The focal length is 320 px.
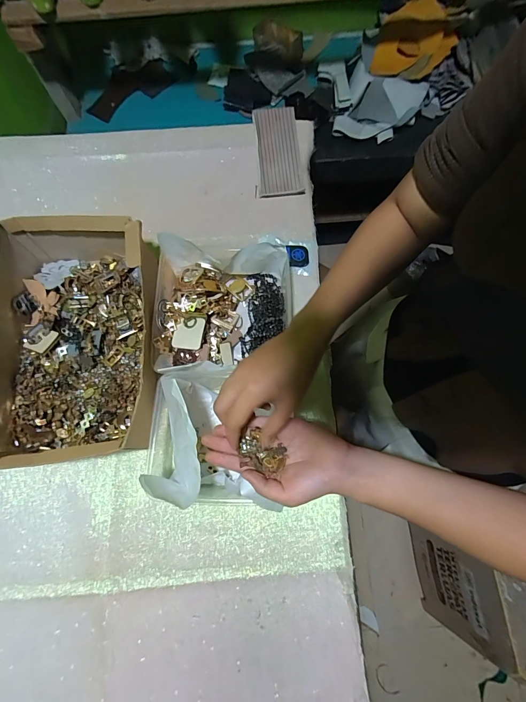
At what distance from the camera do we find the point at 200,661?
0.407m

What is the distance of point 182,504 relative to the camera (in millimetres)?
364

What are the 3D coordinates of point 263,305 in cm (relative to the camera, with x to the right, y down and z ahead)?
(0.0, -7.2, 51.1)

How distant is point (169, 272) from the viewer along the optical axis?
52.1 cm

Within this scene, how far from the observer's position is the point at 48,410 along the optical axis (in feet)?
1.526

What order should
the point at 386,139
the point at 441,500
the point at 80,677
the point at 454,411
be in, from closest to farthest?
the point at 454,411
the point at 441,500
the point at 80,677
the point at 386,139

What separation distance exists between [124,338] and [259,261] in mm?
234

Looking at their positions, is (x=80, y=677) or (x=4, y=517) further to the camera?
(x=4, y=517)

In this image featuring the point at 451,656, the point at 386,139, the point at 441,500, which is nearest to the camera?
the point at 441,500

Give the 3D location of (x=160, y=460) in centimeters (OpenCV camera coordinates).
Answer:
(-15.1, 16.1, 47.9)

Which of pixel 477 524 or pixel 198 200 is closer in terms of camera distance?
pixel 477 524

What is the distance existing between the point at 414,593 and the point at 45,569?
42.74 inches

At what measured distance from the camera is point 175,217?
23.08 inches

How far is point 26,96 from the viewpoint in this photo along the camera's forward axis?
0.723 m

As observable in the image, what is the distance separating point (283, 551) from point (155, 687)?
21.7cm

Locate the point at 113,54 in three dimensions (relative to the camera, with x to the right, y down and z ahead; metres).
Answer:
(-0.380, -0.751, 0.822)

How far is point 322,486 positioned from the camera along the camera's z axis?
1.027 ft

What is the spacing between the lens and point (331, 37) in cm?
84.1

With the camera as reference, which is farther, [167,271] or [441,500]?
[167,271]

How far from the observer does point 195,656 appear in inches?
16.10

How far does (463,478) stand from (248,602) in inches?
12.46

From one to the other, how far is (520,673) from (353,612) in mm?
570

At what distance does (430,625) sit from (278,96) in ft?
5.097
